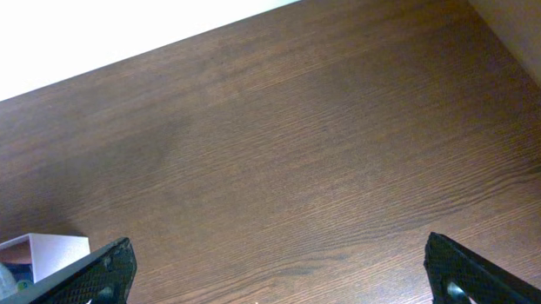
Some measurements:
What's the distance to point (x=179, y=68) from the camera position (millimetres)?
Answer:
470 millimetres.
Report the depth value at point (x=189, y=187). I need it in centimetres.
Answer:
40.1 centimetres.
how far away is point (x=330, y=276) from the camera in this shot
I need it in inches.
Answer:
13.9 inches from the camera.
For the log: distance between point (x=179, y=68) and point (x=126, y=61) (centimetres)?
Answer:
That's roughly 9.7 centimetres.
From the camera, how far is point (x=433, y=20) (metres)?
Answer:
About 0.476 metres from the camera.
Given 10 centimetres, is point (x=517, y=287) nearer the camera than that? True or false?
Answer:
true
